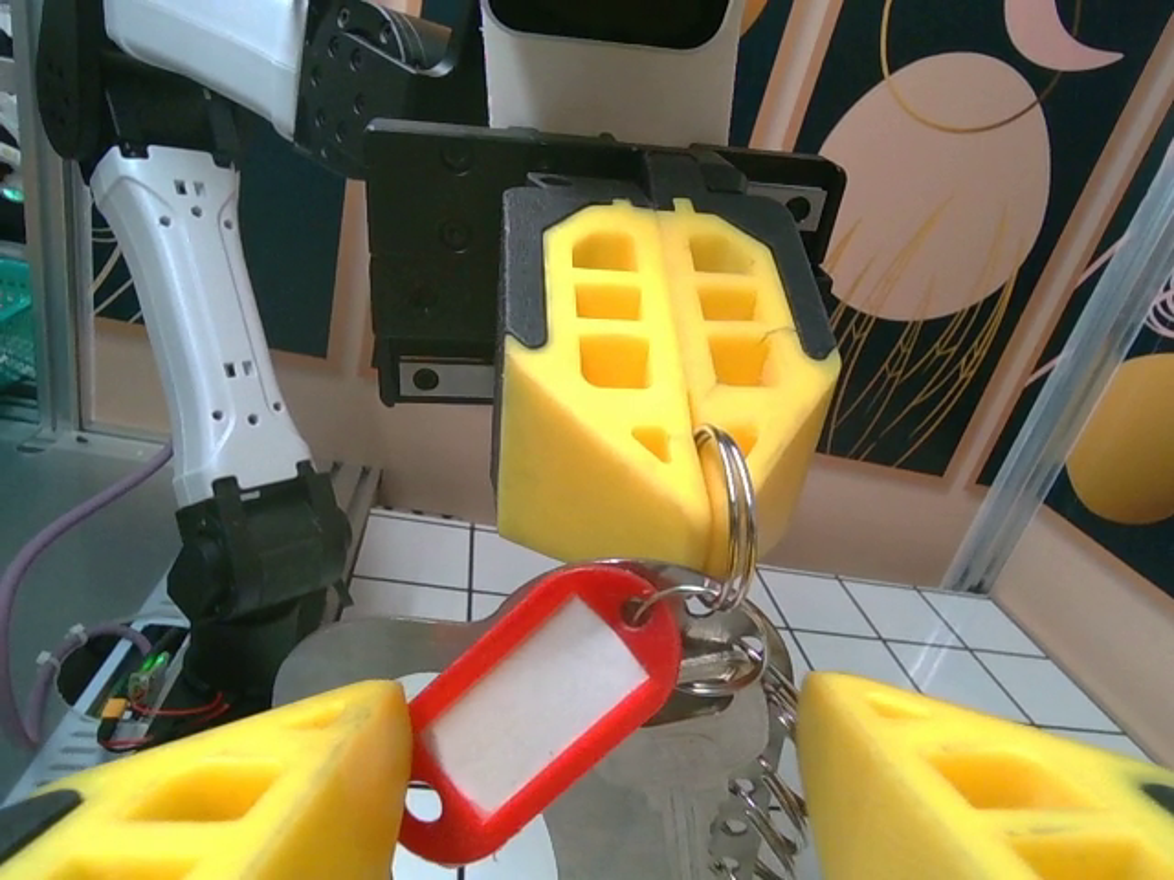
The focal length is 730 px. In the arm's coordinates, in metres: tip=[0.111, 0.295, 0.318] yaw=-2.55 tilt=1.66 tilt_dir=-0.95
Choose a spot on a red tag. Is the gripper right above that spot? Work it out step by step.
Red tag: at (551, 712)
Where the gripper would land: (602, 714)
Gap right in the picture ≈ -0.007 m
Gap up in the picture ≈ -0.002 m
Picture right, in the arm's axes = (cos(yaw), sin(yaw)) = (cos(-2.55), sin(-2.55)) = (-0.830, -0.558)
Picture up, in the arm's axes = (-sin(yaw), cos(yaw)) = (0.558, -0.830)
Move = gap right × picture right + gap up × picture up = -0.007 × (-0.830, -0.558) + (-0.002) × (0.558, -0.830) = (0.005, 0.006) m
Goal = tip + move = (0.111, 0.295) + (0.005, 0.006) = (0.116, 0.301) m
Length of the move = √(0.005² + 0.006²) = 0.008 m
Lined up (within 0.02 m)? 0.008 < 0.02, so yes
